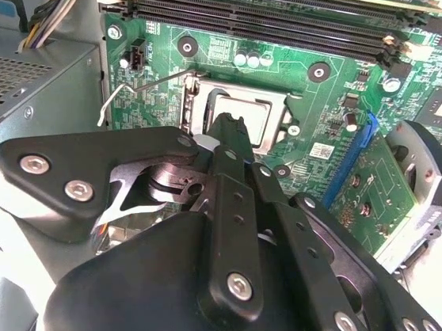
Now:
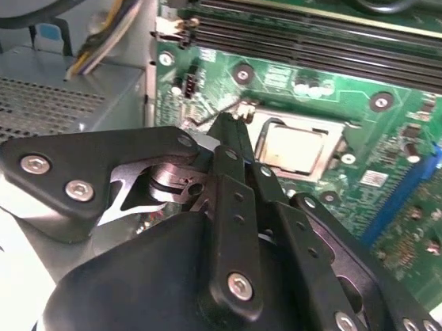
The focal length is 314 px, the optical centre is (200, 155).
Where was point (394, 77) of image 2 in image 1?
[328, 47]
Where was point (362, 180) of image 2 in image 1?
[311, 153]
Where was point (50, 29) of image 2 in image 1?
[6, 6]
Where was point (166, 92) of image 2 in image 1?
[118, 66]
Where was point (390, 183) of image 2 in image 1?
[336, 155]
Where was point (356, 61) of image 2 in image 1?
[290, 30]
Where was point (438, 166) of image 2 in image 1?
[373, 134]
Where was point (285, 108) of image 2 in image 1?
[230, 80]
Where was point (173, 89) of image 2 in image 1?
[120, 62]
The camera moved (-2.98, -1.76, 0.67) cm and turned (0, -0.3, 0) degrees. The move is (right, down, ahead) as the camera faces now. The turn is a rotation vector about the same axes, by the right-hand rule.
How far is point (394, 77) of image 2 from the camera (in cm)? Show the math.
In image 1: (328, 47)
Lens distortion: small
With the camera's turn undone = (328, 47) rotated by (0, 0.3, 0) degrees = (330, 47)
Disparity in x = 330 − 394 = -64 px
Pixels from centre = 330 − 200 = 130 px
Depth = (focal length × move right − pixels from centre × move ahead) / disparity = (314 × (-2.98) − 130 × 0.67) / (-64) = (-935.72 − 87.1) / (-64) = -1022.82 / (-64) = 16.0 cm
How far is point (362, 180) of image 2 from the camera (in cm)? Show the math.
In image 1: (311, 153)
Lens distortion: small
With the camera's turn undone = (311, 153) rotated by (0, 0.3, 0) degrees = (313, 153)
Disparity in x = 313 − 362 = -49 px
Pixels from centre = 313 − 200 = 113 px
Depth = (focal length × move right − pixels from centre × move ahead) / disparity = (314 × (-2.98) − 113 × 0.67) / (-49) = (-935.72 − 75.71) / (-49) = -1011.43 / (-49) = 20.6 cm
